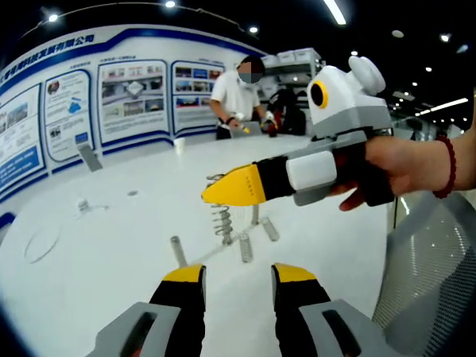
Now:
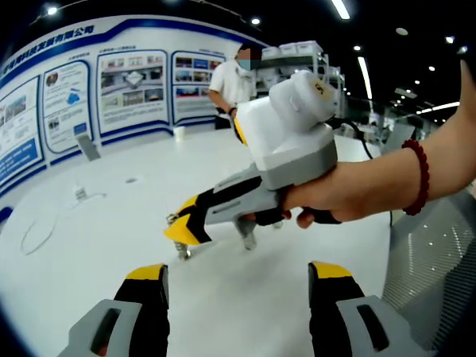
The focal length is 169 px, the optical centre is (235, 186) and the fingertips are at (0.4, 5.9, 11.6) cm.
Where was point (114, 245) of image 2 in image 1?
[119, 258]
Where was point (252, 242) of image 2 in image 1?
[249, 255]
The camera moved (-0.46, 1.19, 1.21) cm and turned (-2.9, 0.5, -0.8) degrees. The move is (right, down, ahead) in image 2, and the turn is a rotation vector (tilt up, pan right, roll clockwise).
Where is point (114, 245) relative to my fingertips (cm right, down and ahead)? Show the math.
Same point in image 1: (119, 258)
Lens distortion: too large to triangulate
Depth by eye ≈ 21.1 cm
Right of the camera ≈ -19.5 cm
Down from the camera ≈ 9.6 cm
Offset = (right, down, depth) - fingertips = (-19.5, 9.6, 21.1) - (0.4, 5.9, 11.6) = (-19.9, 3.7, 9.5) cm
Between the fingers? no
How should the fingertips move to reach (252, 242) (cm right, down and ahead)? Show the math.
Same point in image 1: (249, 255)
Lens distortion: small
Corrected for the turn = (249, 255) rotated by (2.9, -0.5, 0.8) degrees = (246, 245)
Parallax in x = 246 - 252 = -6 px, too small to triangulate
Depth by eye ≈ 22.6 cm
Right of the camera ≈ 2.5 cm
Down from the camera ≈ 7.8 cm
Offset = (right, down, depth) - fingertips = (2.5, 7.8, 22.6) - (0.4, 5.9, 11.6) = (2.1, 1.9, 11.0) cm
Between the fingers? no
